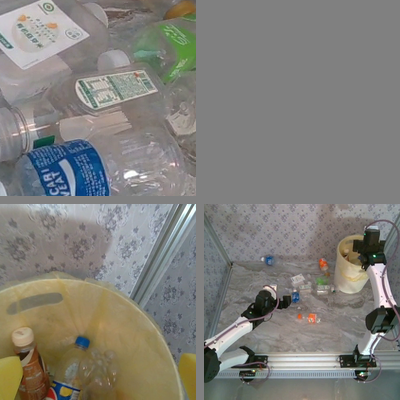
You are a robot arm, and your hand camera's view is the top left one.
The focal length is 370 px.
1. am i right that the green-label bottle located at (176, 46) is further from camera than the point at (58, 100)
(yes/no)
yes
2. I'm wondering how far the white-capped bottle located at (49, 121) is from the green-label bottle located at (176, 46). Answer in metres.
0.168 metres
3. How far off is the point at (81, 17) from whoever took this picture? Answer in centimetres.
37.2 centimetres
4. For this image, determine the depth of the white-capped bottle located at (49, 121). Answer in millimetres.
289 millimetres
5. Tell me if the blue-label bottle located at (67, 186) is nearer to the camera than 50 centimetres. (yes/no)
yes
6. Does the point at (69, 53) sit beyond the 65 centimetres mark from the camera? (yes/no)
no
